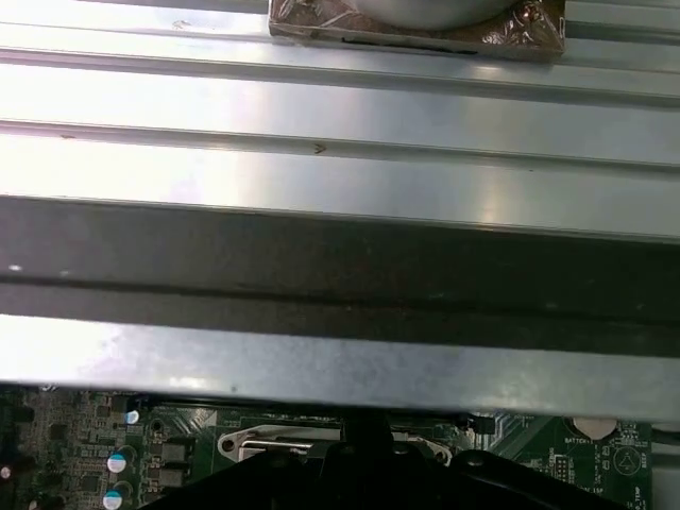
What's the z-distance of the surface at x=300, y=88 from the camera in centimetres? 22.7 cm.
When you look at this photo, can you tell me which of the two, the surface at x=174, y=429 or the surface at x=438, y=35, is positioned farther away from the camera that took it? The surface at x=438, y=35.
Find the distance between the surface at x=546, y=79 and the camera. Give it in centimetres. 23.0 cm.
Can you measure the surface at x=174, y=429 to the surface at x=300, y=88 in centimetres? 18.0 cm.
